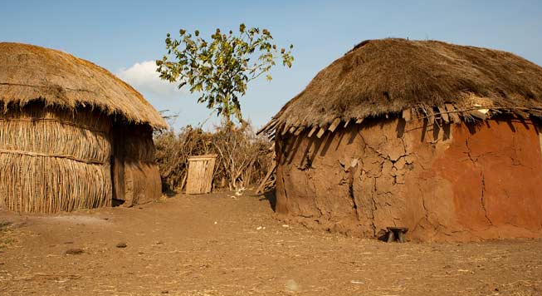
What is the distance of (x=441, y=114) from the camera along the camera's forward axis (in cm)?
765

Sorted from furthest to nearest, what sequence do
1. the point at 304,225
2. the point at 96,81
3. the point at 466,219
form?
the point at 96,81 → the point at 304,225 → the point at 466,219

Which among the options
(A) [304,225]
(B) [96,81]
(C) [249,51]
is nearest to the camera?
(A) [304,225]

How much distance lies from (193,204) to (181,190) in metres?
3.23

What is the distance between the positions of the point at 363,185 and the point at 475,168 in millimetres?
1637

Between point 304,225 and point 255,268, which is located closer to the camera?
point 255,268

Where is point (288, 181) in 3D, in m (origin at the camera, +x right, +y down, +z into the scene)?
(0.32, 0.63, 9.96)

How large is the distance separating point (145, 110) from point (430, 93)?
717cm

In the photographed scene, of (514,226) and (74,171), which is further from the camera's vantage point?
(74,171)

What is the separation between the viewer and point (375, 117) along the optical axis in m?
8.28

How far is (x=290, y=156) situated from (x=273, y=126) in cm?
117

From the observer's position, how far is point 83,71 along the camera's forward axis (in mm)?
11483

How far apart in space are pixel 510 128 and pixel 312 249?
355 cm

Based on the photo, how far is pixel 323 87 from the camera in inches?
390

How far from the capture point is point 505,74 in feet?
30.6

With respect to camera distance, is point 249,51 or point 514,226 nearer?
point 514,226

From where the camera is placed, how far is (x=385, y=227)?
26.3 ft

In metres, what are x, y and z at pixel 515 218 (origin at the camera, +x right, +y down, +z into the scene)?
(3.60, 1.03, 7.94)

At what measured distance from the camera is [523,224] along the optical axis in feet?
26.2

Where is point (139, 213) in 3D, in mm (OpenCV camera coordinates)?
(-2754, 1357, 10877)

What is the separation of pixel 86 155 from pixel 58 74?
1.75m

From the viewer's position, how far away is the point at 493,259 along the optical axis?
20.5ft

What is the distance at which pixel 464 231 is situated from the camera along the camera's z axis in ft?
25.2
